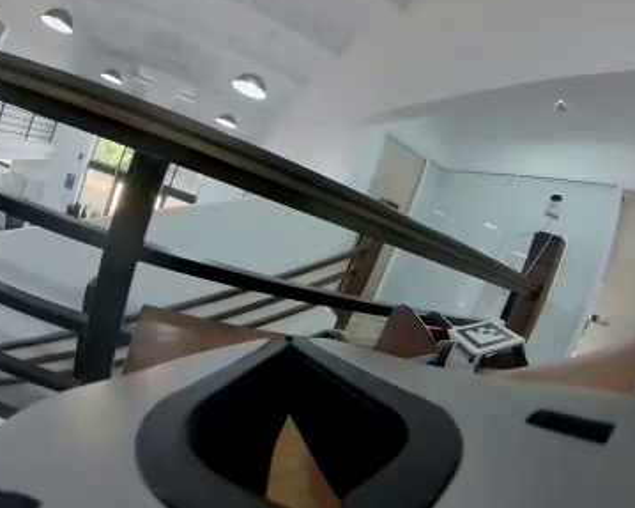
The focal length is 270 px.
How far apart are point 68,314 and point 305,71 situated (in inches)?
215.88

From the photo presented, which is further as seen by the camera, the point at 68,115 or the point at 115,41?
the point at 115,41

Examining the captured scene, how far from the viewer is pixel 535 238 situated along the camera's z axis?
1281 mm

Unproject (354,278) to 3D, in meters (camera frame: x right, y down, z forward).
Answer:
(0.359, 0.243, 2.639)

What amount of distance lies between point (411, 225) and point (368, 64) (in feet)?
11.231

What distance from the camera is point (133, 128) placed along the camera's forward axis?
320 millimetres

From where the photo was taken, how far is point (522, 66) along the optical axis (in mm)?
1306

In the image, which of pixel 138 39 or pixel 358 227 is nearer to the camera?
pixel 358 227

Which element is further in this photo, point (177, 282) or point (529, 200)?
point (529, 200)

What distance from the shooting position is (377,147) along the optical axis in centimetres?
359.8

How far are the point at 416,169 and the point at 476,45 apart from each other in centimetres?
242.5

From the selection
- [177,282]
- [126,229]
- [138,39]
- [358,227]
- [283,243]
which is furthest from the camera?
[138,39]

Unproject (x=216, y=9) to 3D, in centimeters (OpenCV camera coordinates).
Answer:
(-155.7, -387.9, 301.9)

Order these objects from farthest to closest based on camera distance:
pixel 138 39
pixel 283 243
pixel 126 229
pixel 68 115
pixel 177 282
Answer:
pixel 138 39 > pixel 283 243 > pixel 177 282 > pixel 126 229 > pixel 68 115

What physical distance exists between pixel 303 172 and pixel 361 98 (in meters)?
3.176

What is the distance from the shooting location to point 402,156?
383.2 centimetres

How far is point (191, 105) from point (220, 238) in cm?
545.9

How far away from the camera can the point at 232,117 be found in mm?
5894

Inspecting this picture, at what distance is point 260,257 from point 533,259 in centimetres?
188.7

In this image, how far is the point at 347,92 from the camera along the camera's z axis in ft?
10.988

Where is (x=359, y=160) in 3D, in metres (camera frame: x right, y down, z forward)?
(0.603, -1.273, 3.540)

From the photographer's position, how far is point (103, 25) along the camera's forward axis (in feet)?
10.994

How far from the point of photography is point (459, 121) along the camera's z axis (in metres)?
3.479
